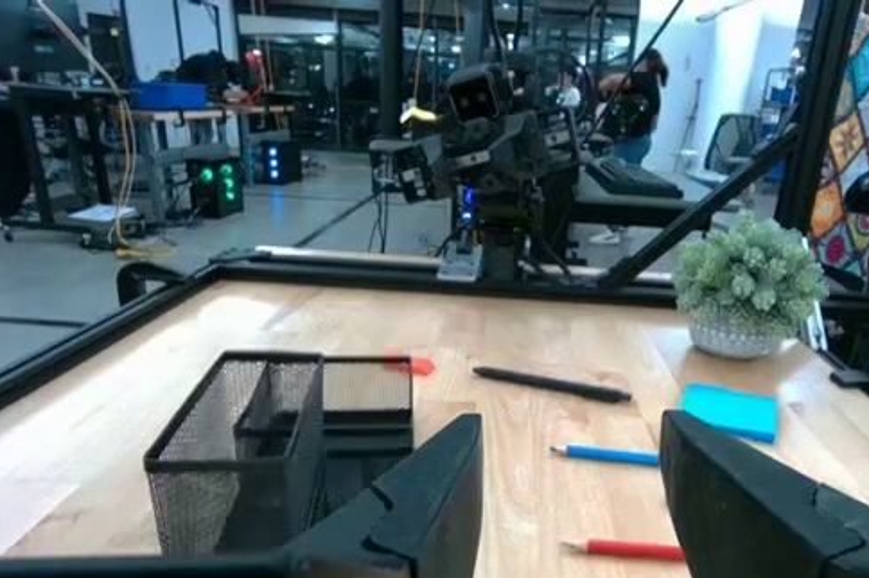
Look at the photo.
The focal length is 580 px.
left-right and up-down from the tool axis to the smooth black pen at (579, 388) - right: 4.2 centimetres; down: 17.0 centimetres
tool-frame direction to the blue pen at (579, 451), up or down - down
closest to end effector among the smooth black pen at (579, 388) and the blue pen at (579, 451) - the blue pen
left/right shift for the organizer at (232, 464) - left: 12.4 centimetres
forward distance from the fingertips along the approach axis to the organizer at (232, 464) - 10.0 centimetres
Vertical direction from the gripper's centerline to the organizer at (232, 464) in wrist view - down
